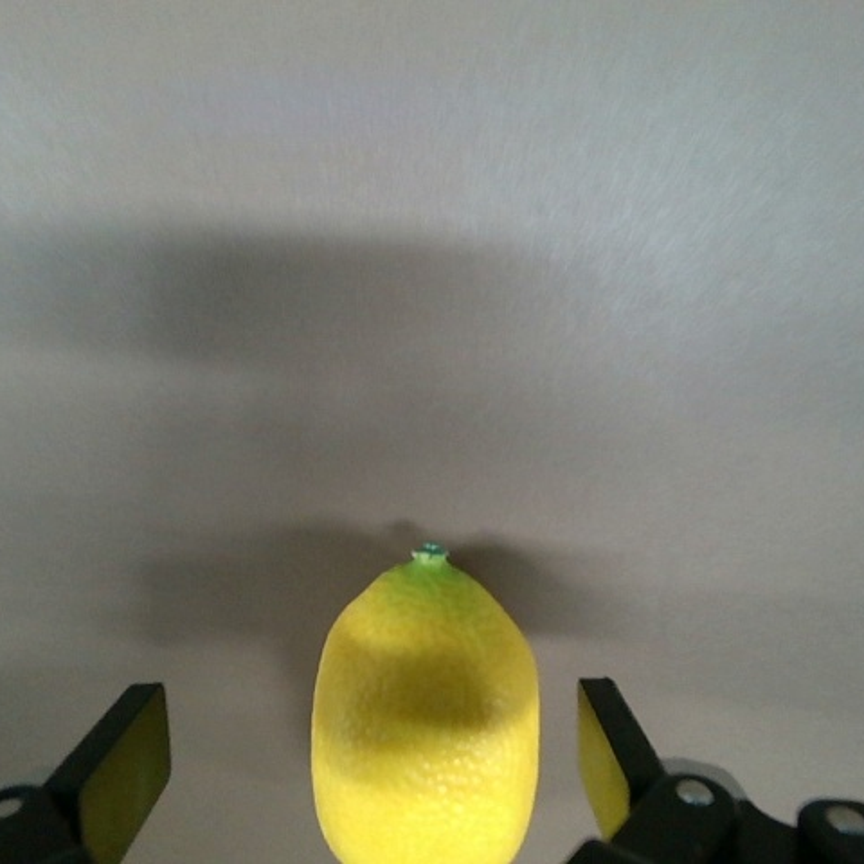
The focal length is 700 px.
Align with the lemon: left or right?
Right
Estimate how far from the lens the lemon is. Answer in mm.
150 mm
